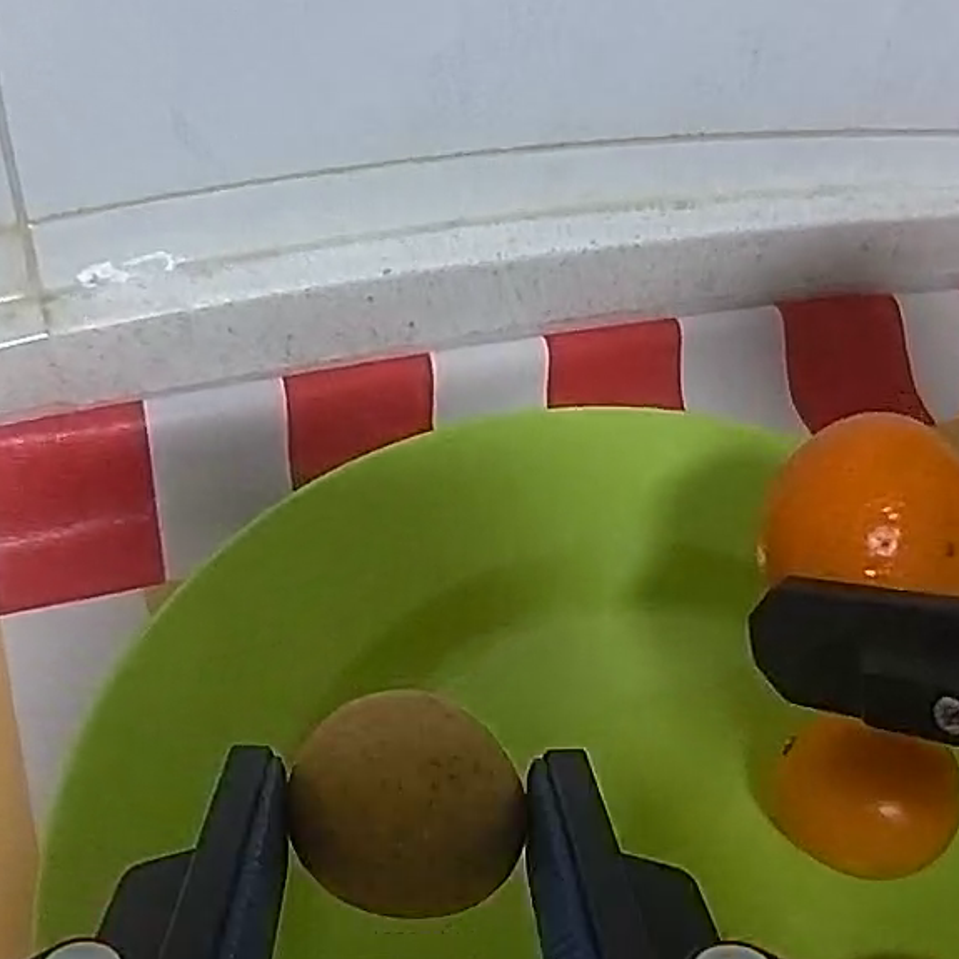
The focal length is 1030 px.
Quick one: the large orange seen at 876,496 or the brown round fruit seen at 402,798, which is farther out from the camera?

the large orange

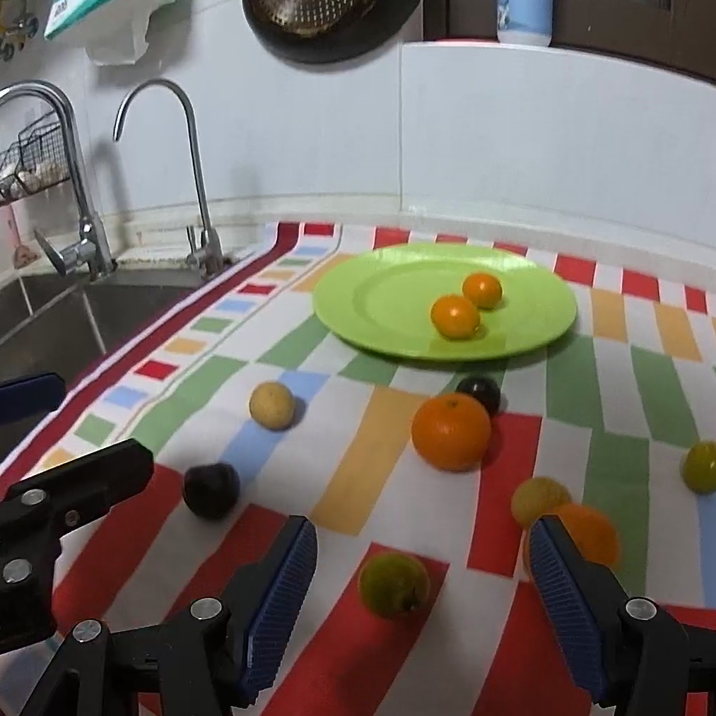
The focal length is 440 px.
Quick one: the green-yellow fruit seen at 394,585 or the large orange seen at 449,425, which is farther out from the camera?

the large orange

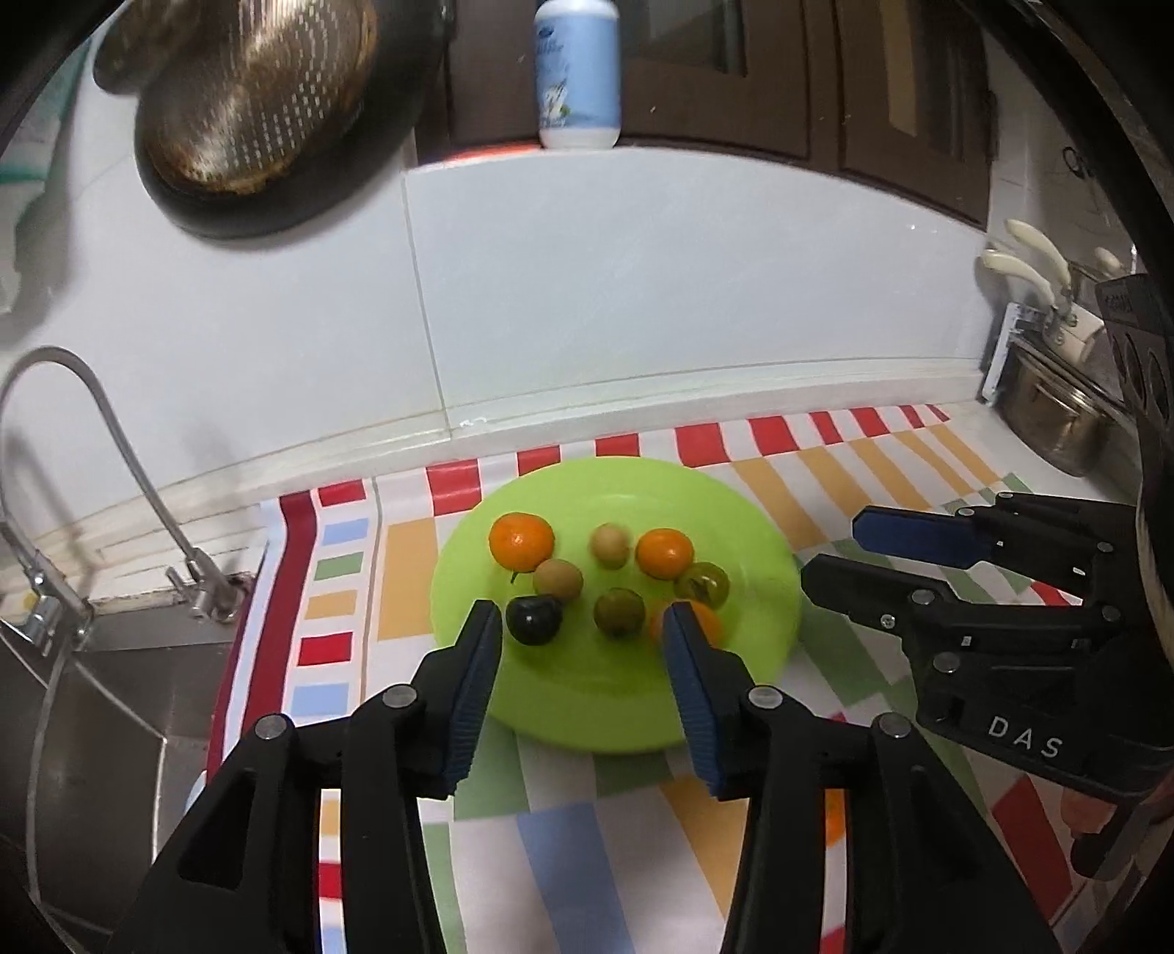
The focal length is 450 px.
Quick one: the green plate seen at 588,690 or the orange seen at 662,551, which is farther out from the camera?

the orange

